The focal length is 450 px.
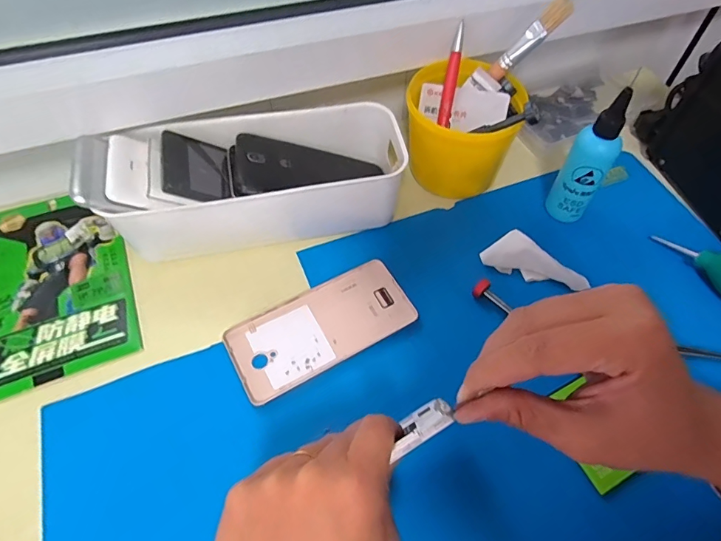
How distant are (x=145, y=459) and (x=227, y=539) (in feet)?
0.478

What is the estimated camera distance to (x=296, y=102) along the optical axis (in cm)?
46.3

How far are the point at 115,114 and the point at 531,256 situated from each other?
38.4cm

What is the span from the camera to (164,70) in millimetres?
421

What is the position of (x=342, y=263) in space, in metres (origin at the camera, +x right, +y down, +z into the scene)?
(-0.015, -0.006, 0.412)

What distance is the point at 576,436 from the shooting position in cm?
20.5

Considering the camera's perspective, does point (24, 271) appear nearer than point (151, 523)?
No

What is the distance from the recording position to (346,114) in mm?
420

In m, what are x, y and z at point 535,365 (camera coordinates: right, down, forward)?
(0.080, 0.043, 0.198)

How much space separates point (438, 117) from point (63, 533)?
433 mm

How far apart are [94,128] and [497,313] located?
1.236ft

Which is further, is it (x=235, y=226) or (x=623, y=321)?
(x=235, y=226)

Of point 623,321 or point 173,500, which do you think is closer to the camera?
point 623,321

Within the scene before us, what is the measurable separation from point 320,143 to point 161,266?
0.604 feet

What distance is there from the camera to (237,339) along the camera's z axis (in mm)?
371

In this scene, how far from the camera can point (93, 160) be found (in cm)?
36.4

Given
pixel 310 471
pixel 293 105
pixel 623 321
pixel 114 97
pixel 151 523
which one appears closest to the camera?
pixel 623 321

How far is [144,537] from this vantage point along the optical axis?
312 millimetres

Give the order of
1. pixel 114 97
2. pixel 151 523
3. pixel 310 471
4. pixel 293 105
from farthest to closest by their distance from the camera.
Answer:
pixel 293 105
pixel 114 97
pixel 151 523
pixel 310 471

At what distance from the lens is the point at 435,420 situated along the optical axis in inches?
9.67

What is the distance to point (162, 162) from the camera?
1.211 ft

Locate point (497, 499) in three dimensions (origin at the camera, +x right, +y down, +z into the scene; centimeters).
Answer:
(9.4, 15.6, 30.0)

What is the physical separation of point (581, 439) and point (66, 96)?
1.463ft
